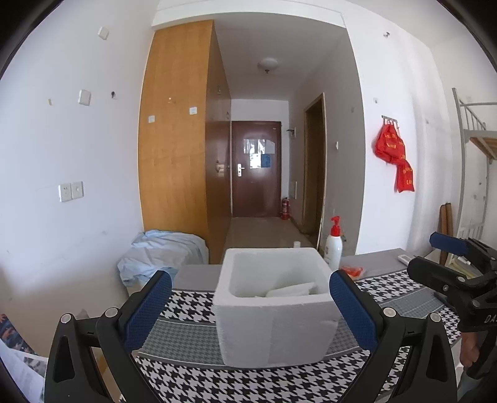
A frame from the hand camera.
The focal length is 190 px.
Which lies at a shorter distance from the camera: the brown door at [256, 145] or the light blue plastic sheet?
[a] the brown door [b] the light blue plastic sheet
[b] the light blue plastic sheet
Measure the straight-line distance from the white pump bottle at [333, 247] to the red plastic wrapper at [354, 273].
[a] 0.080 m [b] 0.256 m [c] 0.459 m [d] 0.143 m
[d] 0.143 m
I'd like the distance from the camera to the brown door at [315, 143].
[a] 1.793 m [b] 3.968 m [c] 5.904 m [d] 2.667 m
[d] 2.667 m
